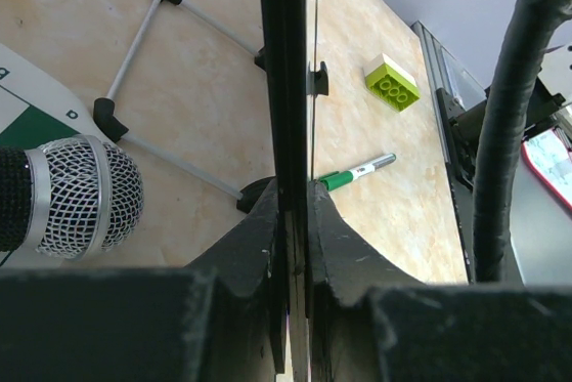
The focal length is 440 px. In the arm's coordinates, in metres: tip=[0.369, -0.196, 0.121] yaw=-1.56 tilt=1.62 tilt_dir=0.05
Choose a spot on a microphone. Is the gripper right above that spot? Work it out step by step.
Microphone: pixel (7, 198)
Going straight down, the gripper lands at: (154, 298)
Gap right in the image ≈ -0.076 m
Gap up in the image ≈ -0.001 m
Image right, in the arm's axes = (cos(yaw), sin(yaw)) = (cos(-1.56), sin(-1.56)) = (0.011, -1.000)
Image up, in the arm's axes = (-sin(yaw), cos(yaw)) = (1.000, 0.011)
Move = gap right * image right + gap up * image up = -0.076 * (0.011, -1.000) + (-0.001) * (1.000, 0.011) = (-0.002, 0.076) m
Target = tip + move = (0.369, -0.196) + (-0.002, 0.076) = (0.367, -0.120) m
Length of the move = sqrt((-0.002)^2 + 0.076^2) = 0.076 m
Lined up (within 0.02 m)? 0.076 >= 0.02, so no
